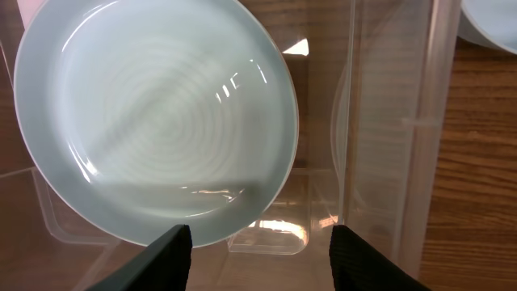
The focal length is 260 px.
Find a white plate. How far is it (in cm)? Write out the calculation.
Location: (157, 110)
Edge pixels: (19, 123), (296, 123)
Size in the image = 296 - 19 = 277 px
Actual size ≈ 19.2 cm
Distance = focal length * actual size / size in the image = 260 * 19.2 / 277 = 18.0 cm
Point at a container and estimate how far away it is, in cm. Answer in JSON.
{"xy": [367, 48], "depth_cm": 18.1}
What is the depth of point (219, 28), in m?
0.16
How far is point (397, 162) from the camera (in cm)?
19.9
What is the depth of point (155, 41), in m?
0.18
